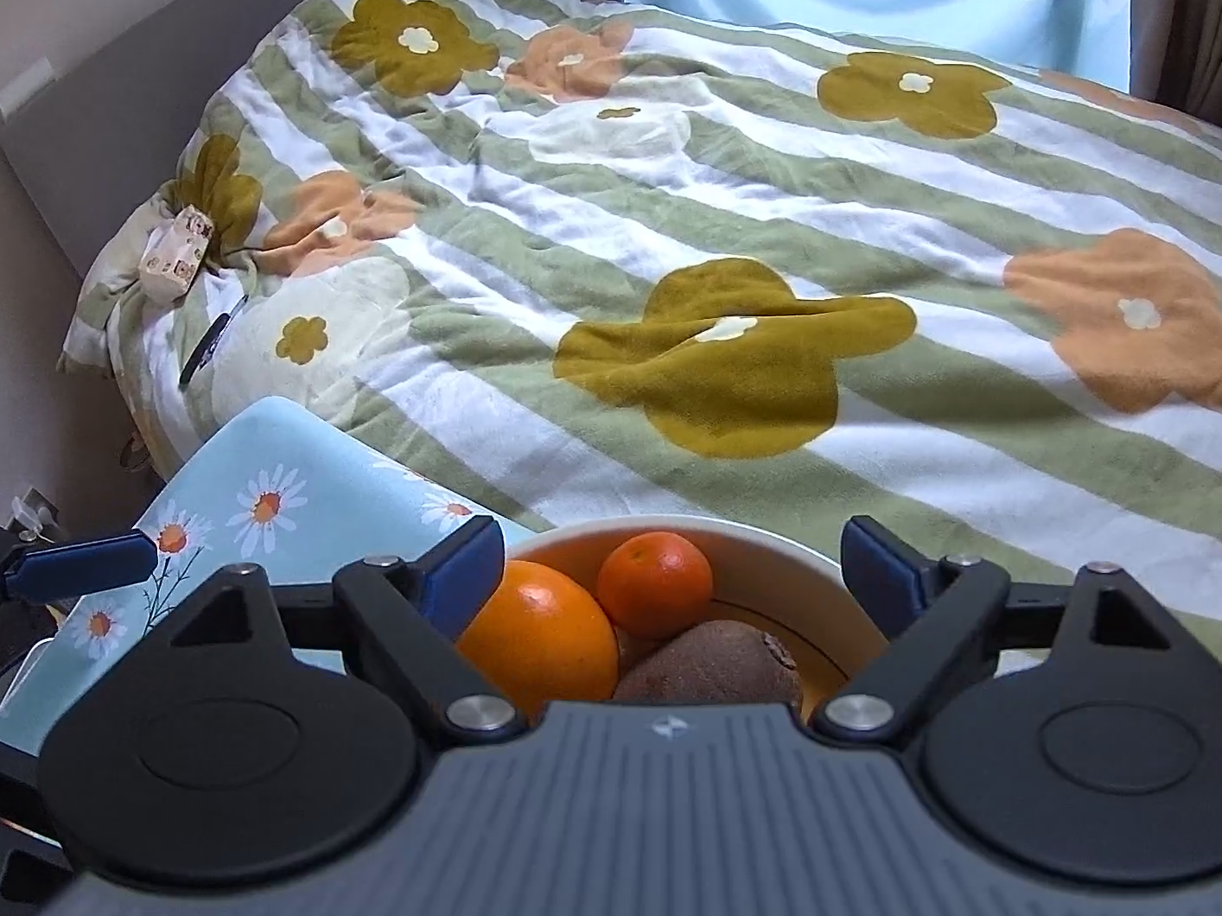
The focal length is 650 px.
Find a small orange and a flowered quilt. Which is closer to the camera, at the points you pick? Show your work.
Small orange: pixel (656, 581), depth ≈ 19.3 cm
Flowered quilt: pixel (579, 253), depth ≈ 69.3 cm
Depths: 19.3 < 69.3
Answer: small orange
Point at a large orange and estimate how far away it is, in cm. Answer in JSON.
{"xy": [540, 639], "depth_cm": 17.1}
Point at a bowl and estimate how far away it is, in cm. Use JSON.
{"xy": [776, 584], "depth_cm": 20.4}
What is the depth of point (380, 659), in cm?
7.0
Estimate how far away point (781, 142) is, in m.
0.770
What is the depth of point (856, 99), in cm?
80.6
